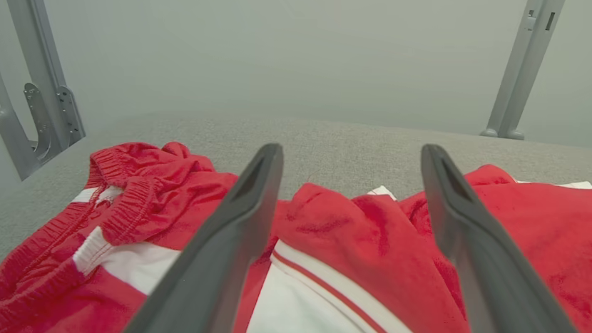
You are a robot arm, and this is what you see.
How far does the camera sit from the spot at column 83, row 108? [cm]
87
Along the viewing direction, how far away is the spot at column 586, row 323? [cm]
19
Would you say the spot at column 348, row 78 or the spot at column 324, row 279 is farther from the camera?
spot at column 348, row 78
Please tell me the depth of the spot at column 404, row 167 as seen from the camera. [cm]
37
